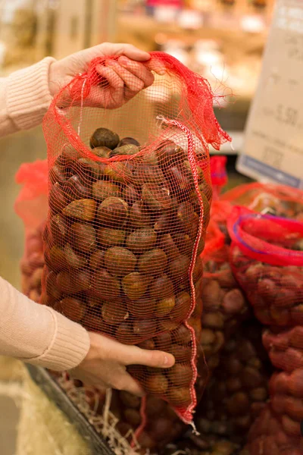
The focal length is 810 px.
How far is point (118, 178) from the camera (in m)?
0.894
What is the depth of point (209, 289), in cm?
106.4
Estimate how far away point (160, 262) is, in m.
0.902
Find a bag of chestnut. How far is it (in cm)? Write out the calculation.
Pixel: (133, 216)
Edge pixels: (115, 58), (148, 392)
Size in the image = √((148 - 115)² + (392 - 58)²) = 336 px
True size ≈ 38.0 cm
Distance = focal length × true size / size in the image = 810 × 38.0 / 336 = 91.6 cm
